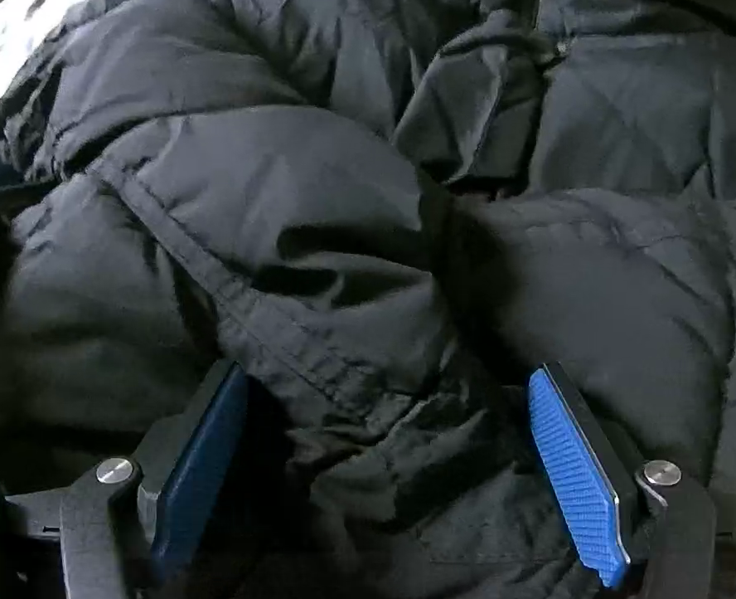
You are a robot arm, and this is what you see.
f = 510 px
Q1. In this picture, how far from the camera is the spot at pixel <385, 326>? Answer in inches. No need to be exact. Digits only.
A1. 4

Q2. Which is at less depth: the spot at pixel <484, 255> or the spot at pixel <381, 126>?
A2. spot at pixel <484, 255>

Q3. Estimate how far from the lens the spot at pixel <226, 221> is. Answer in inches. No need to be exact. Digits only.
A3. 5

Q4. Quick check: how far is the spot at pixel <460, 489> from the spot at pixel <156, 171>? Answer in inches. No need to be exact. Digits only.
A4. 5

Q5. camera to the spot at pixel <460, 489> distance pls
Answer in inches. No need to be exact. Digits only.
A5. 4

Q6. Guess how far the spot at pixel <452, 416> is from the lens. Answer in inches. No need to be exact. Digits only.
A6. 4

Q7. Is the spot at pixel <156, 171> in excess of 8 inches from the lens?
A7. no

